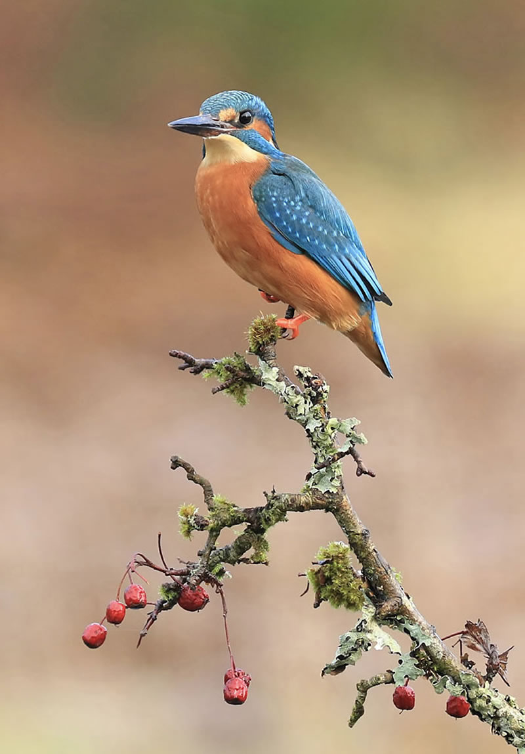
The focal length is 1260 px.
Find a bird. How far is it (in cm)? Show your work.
Location: (283, 224)
Edges: (201, 104), (389, 375)
Apparent span = sqrt((389 - 201)**2 + (375 - 104)**2) = 330 px
Actual span ~ 14.0 cm
Depth = focal length * actual span / apparent span = 1260 * 14.0 / 330 = 53.5 cm
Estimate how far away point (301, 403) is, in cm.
47.3
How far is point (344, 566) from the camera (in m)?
0.465
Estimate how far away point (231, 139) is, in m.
0.516
